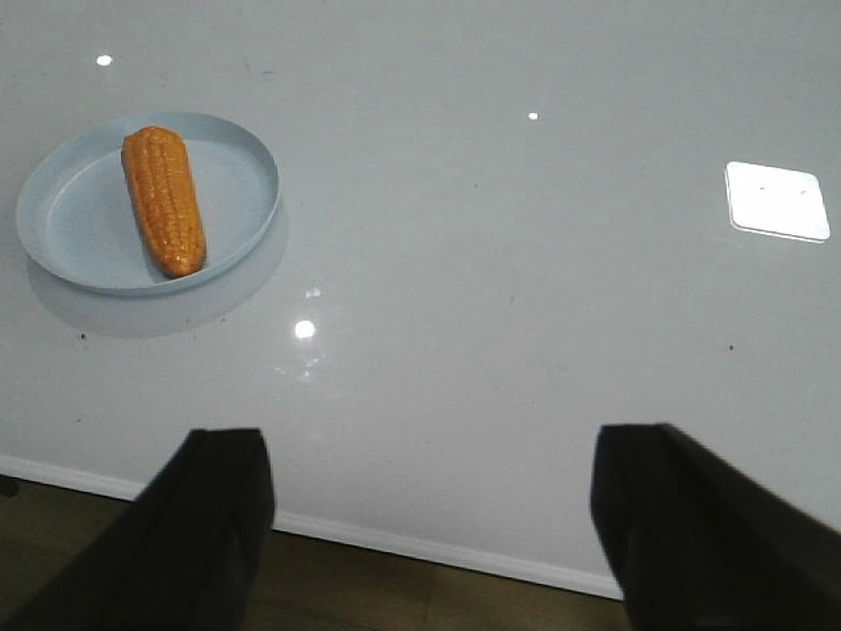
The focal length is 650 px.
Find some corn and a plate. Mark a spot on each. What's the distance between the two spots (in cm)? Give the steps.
Corn: at (155, 163), depth ≈ 46.9 cm
Plate: at (76, 226), depth ≈ 48.4 cm
Gap across the image ≈ 7.8 cm
Depth gap = 48.4 - 46.9 = 1.5 cm
Distance = sqrt(gap across the image^2 + depth gap^2) = sqrt(7.8^2 + 1.5^2) = 7.9 cm
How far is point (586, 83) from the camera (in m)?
0.620
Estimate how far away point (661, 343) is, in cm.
44.5
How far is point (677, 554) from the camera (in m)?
0.081
